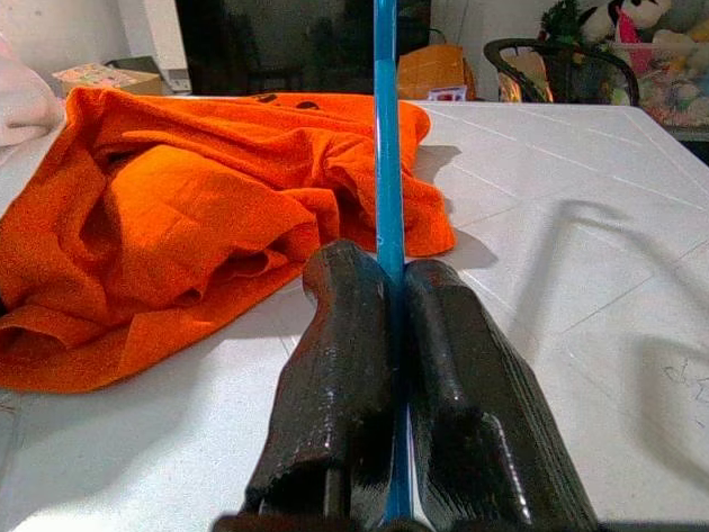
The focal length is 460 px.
What is the true 3D distance from the point at [96, 512] to the point at [411, 131]?
Answer:
36.5 cm
What is the distance between the camera and the point at [96, 512]?
Answer:
15.6 cm
Of the point at [395, 258] and the point at [658, 218], which one is farther from the camera?
Answer:
the point at [658, 218]
If you stretched a string from the point at [108, 309] straight to the point at [593, 309], how long would it be?
Answer:
25.0 cm
how much further is the point at [503, 191] than the point at [593, 309] from the cam
Answer:
13.6 cm
What's the depth to the point at [411, 131]?
Answer:
42.2 cm
How far is the point at [108, 309] from me, looking through this camera?
Answer:
21.8 cm
